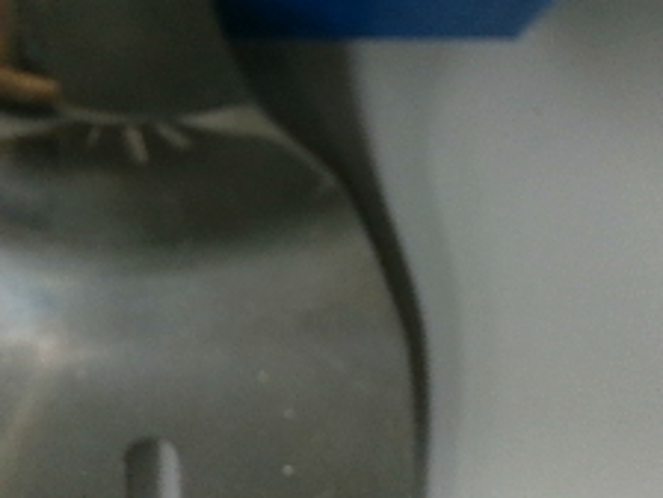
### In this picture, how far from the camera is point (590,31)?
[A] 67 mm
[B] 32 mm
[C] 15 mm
A

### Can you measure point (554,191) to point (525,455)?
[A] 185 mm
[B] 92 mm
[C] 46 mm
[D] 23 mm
D

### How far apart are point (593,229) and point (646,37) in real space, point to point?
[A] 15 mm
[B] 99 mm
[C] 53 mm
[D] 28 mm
A

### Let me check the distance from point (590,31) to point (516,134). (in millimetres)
9 mm.

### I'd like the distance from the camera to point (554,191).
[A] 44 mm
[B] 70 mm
B

